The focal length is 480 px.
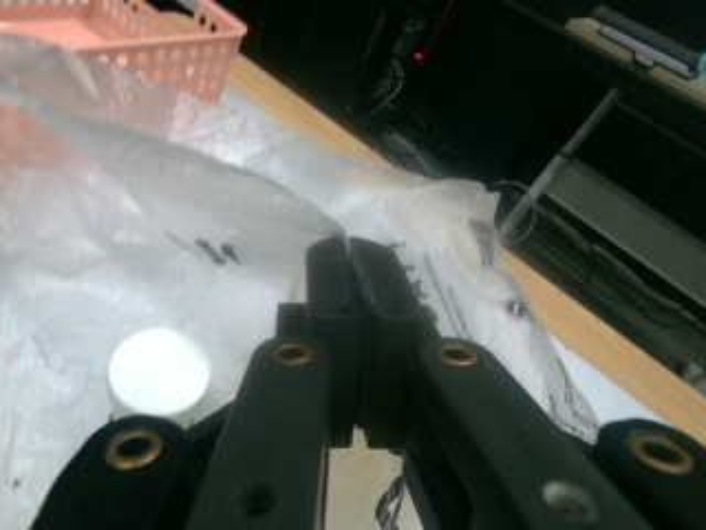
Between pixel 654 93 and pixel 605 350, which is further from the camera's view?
pixel 654 93

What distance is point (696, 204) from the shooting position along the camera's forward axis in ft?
4.676

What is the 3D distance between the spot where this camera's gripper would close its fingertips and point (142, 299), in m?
0.193

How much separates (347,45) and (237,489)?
1.643 m

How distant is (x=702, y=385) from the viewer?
150.9cm

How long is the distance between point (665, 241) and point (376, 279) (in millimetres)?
1680

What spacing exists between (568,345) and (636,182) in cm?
129.3

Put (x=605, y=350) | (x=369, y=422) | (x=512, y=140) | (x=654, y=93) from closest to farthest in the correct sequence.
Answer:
(x=369, y=422) < (x=605, y=350) < (x=654, y=93) < (x=512, y=140)

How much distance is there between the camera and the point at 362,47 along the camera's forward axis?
1.549m

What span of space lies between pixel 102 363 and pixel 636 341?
1.808 metres

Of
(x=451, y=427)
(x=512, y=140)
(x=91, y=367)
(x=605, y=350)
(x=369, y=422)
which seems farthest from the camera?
(x=512, y=140)

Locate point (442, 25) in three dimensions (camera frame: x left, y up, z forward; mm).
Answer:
(-342, 928, 1889)

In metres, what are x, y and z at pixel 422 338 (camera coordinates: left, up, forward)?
(-0.011, -0.012, 0.079)

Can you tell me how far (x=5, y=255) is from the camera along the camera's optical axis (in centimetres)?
25.1

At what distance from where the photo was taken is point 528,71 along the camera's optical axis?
1.615m

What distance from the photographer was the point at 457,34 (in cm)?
184.7

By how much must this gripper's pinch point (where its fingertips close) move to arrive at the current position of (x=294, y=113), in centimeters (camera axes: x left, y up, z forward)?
(6.2, 17.0, 40.3)

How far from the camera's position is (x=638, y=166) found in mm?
1463

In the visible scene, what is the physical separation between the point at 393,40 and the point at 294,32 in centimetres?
49.2

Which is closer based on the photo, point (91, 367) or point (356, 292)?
point (356, 292)

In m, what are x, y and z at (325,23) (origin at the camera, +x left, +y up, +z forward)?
(0.086, 0.735, 1.452)

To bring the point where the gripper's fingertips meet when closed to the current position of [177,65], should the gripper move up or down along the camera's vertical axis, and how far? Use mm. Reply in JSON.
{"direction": "up", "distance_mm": 157}

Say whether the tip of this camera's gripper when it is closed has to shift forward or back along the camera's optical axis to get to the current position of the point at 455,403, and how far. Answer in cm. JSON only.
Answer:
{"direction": "back", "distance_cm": 5.0}

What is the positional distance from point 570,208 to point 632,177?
19.2 centimetres

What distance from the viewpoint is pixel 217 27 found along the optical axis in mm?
396

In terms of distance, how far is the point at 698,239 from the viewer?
1.459 meters

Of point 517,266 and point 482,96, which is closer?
point 517,266
